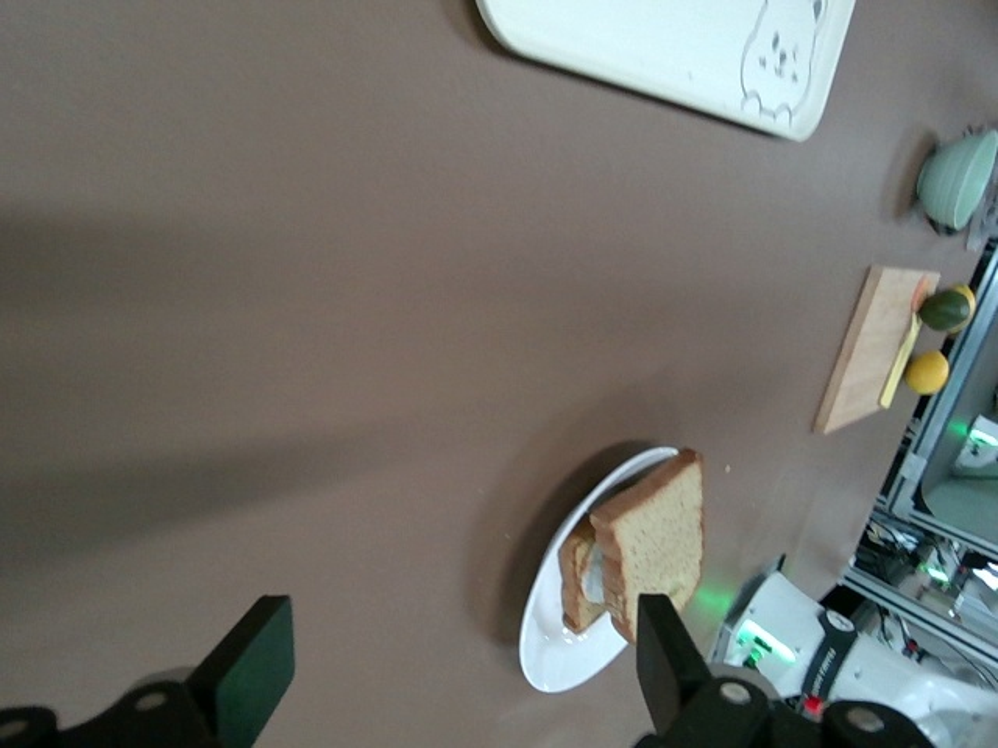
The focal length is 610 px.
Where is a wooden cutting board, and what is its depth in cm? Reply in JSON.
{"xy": [881, 318], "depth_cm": 83.8}
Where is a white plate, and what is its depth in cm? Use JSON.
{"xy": [559, 658], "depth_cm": 50.5}
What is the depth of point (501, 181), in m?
0.307
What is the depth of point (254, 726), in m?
0.129
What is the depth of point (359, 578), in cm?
33.7
